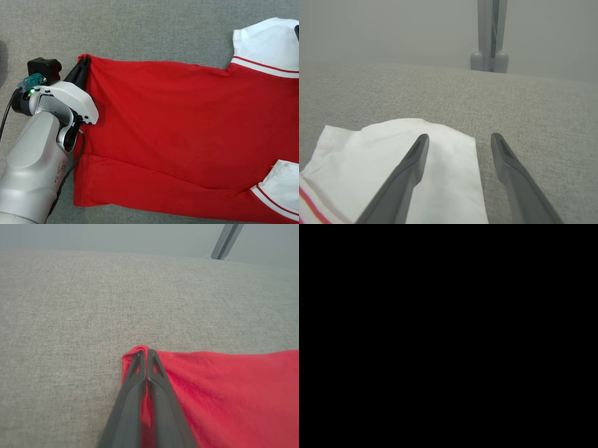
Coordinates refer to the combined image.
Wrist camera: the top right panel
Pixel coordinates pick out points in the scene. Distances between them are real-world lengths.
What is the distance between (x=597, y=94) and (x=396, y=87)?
22.1 centimetres

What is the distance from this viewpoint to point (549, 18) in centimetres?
34.1

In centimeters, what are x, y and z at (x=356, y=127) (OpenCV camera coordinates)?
(-9.3, 1.6, 15.8)

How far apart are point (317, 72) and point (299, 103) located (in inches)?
3.63

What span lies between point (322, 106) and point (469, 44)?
0.383 m

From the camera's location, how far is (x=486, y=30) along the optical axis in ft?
1.332

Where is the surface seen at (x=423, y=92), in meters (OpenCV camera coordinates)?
(-0.029, -0.023, 0.185)

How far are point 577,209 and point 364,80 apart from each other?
0.267 metres

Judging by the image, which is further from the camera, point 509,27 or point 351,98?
point 509,27

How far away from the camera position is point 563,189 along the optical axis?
0.289 feet

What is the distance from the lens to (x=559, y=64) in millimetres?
400

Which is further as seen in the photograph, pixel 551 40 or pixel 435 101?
pixel 551 40

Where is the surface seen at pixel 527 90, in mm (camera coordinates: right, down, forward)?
(83, -22, 160)

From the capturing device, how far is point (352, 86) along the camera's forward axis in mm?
221

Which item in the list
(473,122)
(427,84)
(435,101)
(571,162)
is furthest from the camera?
(427,84)

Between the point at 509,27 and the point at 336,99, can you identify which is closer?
the point at 336,99

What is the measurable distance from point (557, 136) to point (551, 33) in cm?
35.8

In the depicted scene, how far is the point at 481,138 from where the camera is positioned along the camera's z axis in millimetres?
124

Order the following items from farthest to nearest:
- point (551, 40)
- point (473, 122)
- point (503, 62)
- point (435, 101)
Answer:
point (503, 62) → point (551, 40) → point (435, 101) → point (473, 122)

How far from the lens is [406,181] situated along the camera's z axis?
70 mm

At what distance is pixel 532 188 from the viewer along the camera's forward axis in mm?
62

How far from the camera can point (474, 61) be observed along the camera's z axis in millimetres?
483

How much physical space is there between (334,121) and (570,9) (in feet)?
1.524
